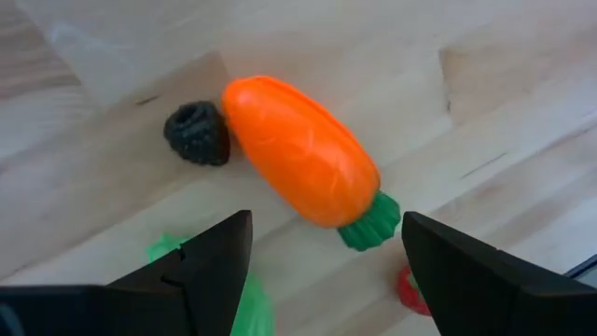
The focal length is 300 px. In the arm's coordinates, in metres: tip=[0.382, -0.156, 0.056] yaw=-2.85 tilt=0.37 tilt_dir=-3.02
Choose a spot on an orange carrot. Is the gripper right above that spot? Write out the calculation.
Orange carrot: pixel (300, 148)
Where the gripper would land: (318, 211)
Offset right in the image ~ -0.006 m
Offset up in the image ~ 0.025 m
Image right, in the arm's axes = (cos(yaw), sin(yaw)) = (cos(-2.85), sin(-2.85)) = (-0.958, -0.287)
Image up, in the arm's axes = (-sin(yaw), cos(yaw)) = (0.287, -0.958)
Move = offset right * image right + offset up * image up = -0.006 * (-0.958, -0.287) + 0.025 * (0.287, -0.958) = (0.013, -0.022) m
Target = tip + move = (0.382, -0.156) + (0.013, -0.022) = (0.395, -0.178) m
Distance to move = sqrt(0.013**2 + (-0.022)**2) = 0.026 m
Lined up (within 0.02 m)? 0.026 >= 0.02, so no
